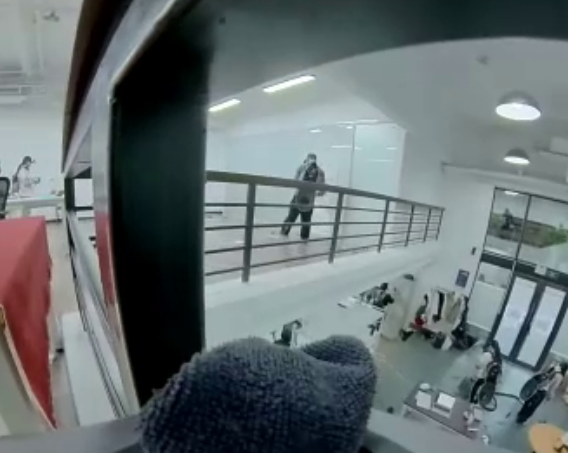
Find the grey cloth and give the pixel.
[257, 422]
